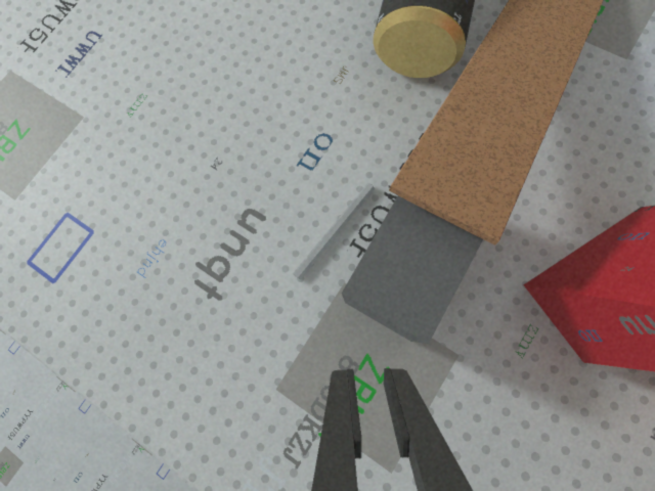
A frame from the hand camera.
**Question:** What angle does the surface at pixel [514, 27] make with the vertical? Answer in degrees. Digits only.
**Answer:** 75

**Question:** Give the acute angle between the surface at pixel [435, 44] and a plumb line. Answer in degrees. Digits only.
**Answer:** 0

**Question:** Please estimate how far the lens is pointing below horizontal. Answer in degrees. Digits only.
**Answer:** 76

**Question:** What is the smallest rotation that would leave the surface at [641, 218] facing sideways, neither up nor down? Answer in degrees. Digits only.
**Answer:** 15

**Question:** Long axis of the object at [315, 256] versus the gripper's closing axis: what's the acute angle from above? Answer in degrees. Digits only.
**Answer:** 50

